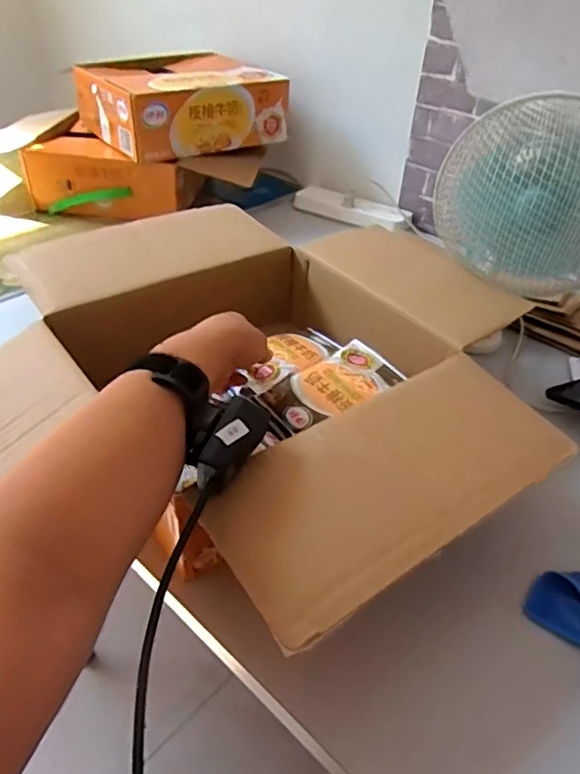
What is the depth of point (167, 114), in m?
1.04
